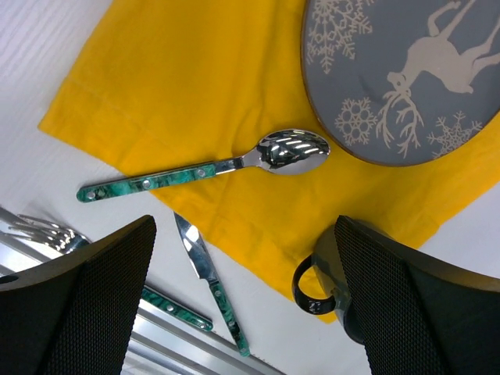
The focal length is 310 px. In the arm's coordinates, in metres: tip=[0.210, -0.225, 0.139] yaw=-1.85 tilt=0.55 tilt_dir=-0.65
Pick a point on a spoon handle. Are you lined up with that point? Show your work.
Spoon handle: at (144, 183)
Spot straight below the gripper: (214, 160)
Error right in the picture ≈ -0.059 m
Error up in the picture ≈ -0.017 m
Picture right, in the arm's axes = (cos(yaw), sin(yaw)) = (cos(-1.85), sin(-1.85)) = (-0.276, -0.961)
Picture up, in the arm's axes = (-sin(yaw), cos(yaw)) = (0.961, -0.276)
Move = error right * picture right + error up * picture up = -0.059 * (-0.276, -0.961) + (-0.017) * (0.961, -0.276) = (0.000, 0.061) m
Target = tip + move = (0.210, -0.225) + (0.000, 0.061) = (0.210, -0.164) m
Length of the move = sqrt(0.000^2 + 0.061^2) = 0.061 m
Lined up (within 0.02 m)? 0.061 >= 0.02, so no
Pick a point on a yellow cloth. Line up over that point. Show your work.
Yellow cloth: at (176, 83)
Spot straight below the gripper: (214, 160)
Error right in the picture ≈ -0.027 m
Error up in the picture ≈ 0.061 m
Picture right, in the arm's axes = (cos(yaw), sin(yaw)) = (cos(-1.85), sin(-1.85)) = (-0.276, -0.961)
Picture up, in the arm's axes = (-sin(yaw), cos(yaw)) = (0.961, -0.276)
Move = error right * picture right + error up * picture up = -0.027 * (-0.276, -0.961) + 0.061 * (0.961, -0.276) = (0.066, 0.009) m
Target = tip + move = (0.210, -0.225) + (0.066, 0.009) = (0.276, -0.216) m
Length of the move = sqrt(0.066^2 + 0.009^2) = 0.067 m
Lined up already (within 0.02 m)? 0.067 >= 0.02, so no
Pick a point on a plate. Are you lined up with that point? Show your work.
Plate: at (401, 74)
Spot straight below the gripper: (214, 160)
Error right in the picture ≈ 0.163 m
Error up in the picture ≈ 0.069 m
Picture right, in the arm's axes = (cos(yaw), sin(yaw)) = (cos(-1.85), sin(-1.85)) = (-0.276, -0.961)
Picture up, in the arm's axes = (-sin(yaw), cos(yaw)) = (0.961, -0.276)
Move = error right * picture right + error up * picture up = 0.163 * (-0.276, -0.961) + 0.069 * (0.961, -0.276) = (0.021, -0.176) m
Target = tip + move = (0.210, -0.225) + (0.021, -0.176) = (0.231, -0.401) m
Length of the move = sqrt(0.021^2 + (-0.176)^2) = 0.177 m
Lined up (within 0.02 m)? 0.177 >= 0.02, so no
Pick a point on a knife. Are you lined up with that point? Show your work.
Knife: at (191, 238)
Spot straight below the gripper: (214, 160)
Error right in the picture ≈ -0.025 m
Error up in the picture ≈ -0.078 m
Picture right, in the arm's axes = (cos(yaw), sin(yaw)) = (cos(-1.85), sin(-1.85)) = (-0.276, -0.961)
Picture up, in the arm's axes = (-sin(yaw), cos(yaw)) = (0.961, -0.276)
Move = error right * picture right + error up * picture up = -0.025 * (-0.276, -0.961) + (-0.078) * (0.961, -0.276) = (-0.068, 0.046) m
Target = tip + move = (0.210, -0.225) + (-0.068, 0.046) = (0.142, -0.179) m
Length of the move = sqrt((-0.068)^2 + 0.046^2) = 0.082 m
Lined up (within 0.02 m)? 0.082 >= 0.02, so no
